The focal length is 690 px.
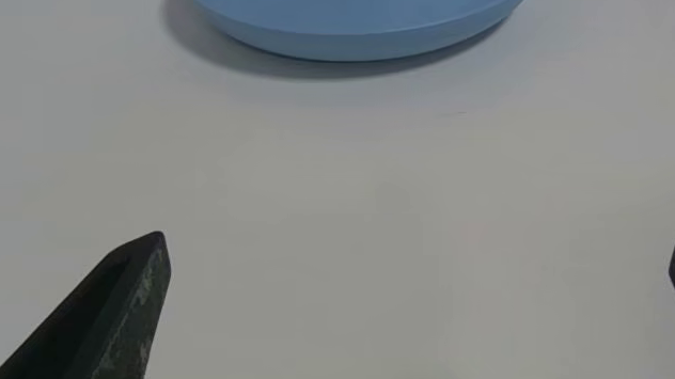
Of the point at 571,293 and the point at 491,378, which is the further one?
the point at 571,293

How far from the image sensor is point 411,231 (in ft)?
0.826

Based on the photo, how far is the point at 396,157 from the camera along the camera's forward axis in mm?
286

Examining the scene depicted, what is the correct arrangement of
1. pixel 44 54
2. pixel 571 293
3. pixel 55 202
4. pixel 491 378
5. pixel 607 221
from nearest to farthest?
pixel 491 378 → pixel 571 293 → pixel 607 221 → pixel 55 202 → pixel 44 54

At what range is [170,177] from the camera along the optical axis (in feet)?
0.937

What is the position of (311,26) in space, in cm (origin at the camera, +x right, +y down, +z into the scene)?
(-1.3, -8.4, 37.0)

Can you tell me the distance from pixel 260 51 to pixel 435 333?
19.8cm

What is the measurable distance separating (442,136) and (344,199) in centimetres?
5.7

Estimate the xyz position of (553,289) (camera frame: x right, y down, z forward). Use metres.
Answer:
(0.072, 0.033, 0.225)

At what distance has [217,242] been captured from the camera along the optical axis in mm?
254

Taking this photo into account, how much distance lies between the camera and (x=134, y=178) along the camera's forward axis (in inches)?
11.30

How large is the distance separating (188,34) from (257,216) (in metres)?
0.156

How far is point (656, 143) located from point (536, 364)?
0.129 meters

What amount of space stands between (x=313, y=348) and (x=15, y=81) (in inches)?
9.16

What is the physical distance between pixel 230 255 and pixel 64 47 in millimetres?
196

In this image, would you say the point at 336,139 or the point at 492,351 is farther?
the point at 336,139

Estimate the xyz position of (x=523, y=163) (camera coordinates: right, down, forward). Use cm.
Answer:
(7.5, -1.0, 27.7)

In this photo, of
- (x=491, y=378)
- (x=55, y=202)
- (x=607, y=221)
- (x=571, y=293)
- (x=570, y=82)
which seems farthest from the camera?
(x=570, y=82)

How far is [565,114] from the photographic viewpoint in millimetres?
302

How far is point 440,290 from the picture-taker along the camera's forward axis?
22.7cm

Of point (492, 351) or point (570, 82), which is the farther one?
point (570, 82)

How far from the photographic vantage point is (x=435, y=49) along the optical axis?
351 millimetres

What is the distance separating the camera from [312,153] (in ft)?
0.958
